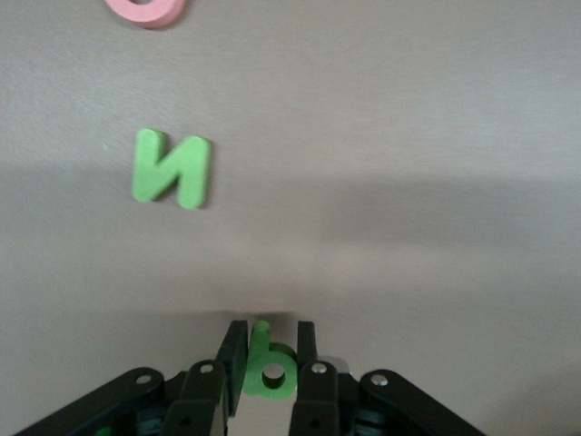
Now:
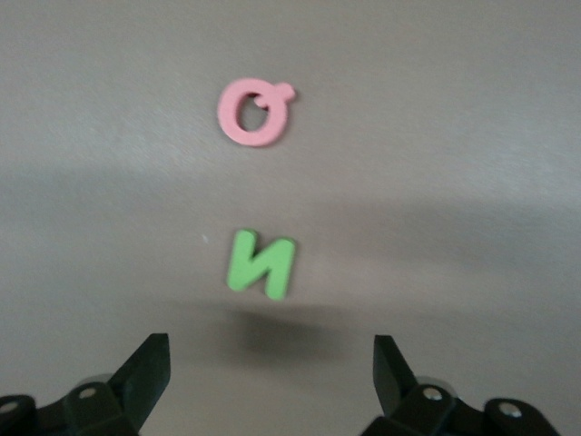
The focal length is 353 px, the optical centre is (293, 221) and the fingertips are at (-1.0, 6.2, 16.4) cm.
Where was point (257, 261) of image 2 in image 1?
[165, 165]
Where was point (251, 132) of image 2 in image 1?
[143, 5]
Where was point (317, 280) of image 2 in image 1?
[241, 187]
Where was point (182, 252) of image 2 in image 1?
[78, 163]
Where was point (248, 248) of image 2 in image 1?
[152, 150]
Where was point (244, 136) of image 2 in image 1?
[135, 11]
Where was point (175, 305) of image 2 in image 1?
[75, 227]
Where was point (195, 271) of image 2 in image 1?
[96, 184]
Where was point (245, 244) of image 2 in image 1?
[149, 145]
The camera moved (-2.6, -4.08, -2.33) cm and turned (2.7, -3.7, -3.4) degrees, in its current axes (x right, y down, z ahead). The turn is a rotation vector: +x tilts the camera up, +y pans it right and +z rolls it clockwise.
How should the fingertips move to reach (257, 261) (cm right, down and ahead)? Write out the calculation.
Match in image 1: (165, 165)
Lens distortion: small
Without the rotation = (165, 165) rotated by (-2.7, 3.7, 3.4) degrees = (194, 176)
Parallax in y = 176 − 261 = -85 px
Pixels from centre = 176 − 221 = -45 px
Depth = (focal length × move down − pixels from centre × move ahead) / parallax = (353 × (-4.08) − (-45) × (-2.33)) / (-85) = (-1440.24 − 104.85) / (-85) = -1545.09 / (-85) = 18.2 cm
Right of the camera = (x − centre x) × depth / focal length = (257 − 293) × 18.2 / 353 = -1.9 cm
Down from the camera = (y − centre y) × depth / focal length = (261 − 221) × 18.2 / 353 = 2.1 cm
Offset = (right, down, depth) − fingertips = (-1.9, 2.1, 18.2) − (-1.0, 6.2, 16.4) = (-0.9, -4.1, 1.8) cm
If I closed now, would that point be between the fingertips? no
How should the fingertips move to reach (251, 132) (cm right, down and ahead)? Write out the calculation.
Match in image 1: (143, 5)
Lens distortion: small
Without the rotation = (143, 5) rotated by (-2.7, 3.7, 3.4) degrees = (185, 25)
Parallax in y = 25 − 132 = -107 px
Pixels from centre = 25 − 221 = -196 px
Depth = (focal length × move down − pixels from centre × move ahead) / parallax = (353 × (-4.08) − (-196) × (-2.33)) / (-107) = (-1440.24 − 456.68) / (-107) = -1896.92 / (-107) = 17.7 cm
Right of the camera = (x − centre x) × depth / focal length = (251 − 293) × 17.7 / 353 = -2.1 cm
Down from the camera = (y − centre y) × depth / focal length = (132 − 221) × 17.7 / 353 = -4.5 cm
Offset = (right, down, depth) − fingertips = (-2.1, -4.5, 17.7) − (-1.0, 6.2, 16.4) = (-1.1, -10.7, 1.3) cm
If I closed now, would that point be between the fingertips? no
